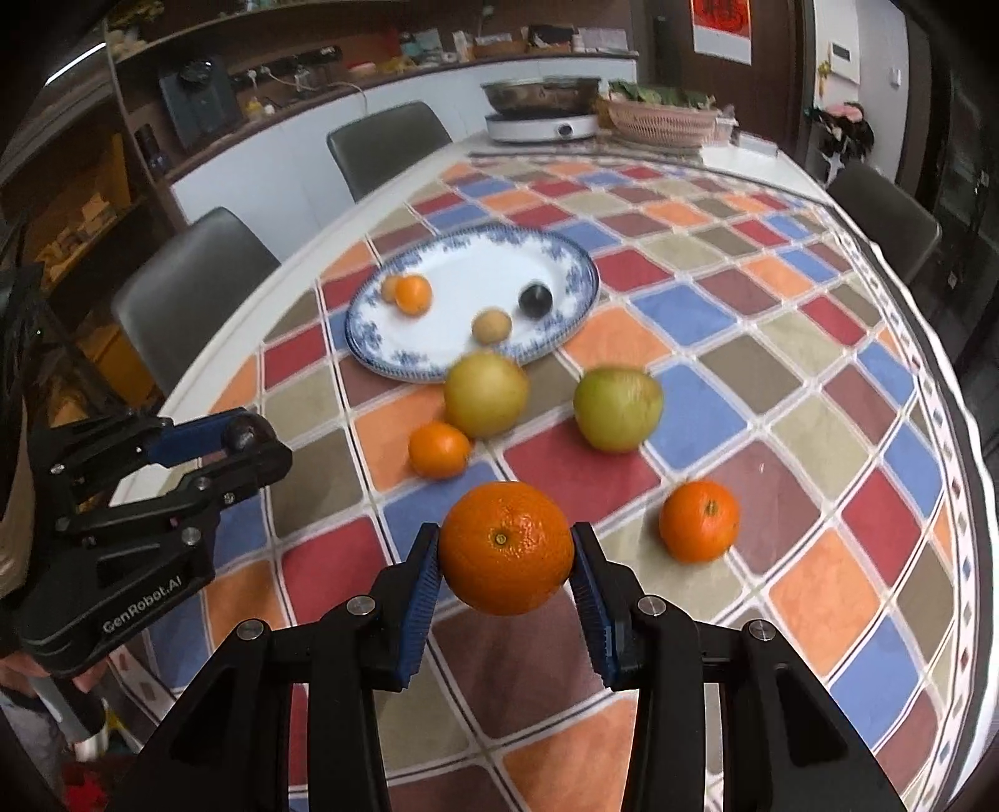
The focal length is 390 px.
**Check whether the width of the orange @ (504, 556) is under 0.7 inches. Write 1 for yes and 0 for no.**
0

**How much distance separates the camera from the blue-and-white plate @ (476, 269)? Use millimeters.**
338 millimeters

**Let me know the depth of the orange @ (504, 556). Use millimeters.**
94 millimeters

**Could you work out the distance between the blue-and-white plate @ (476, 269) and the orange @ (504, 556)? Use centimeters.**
30.6 centimeters

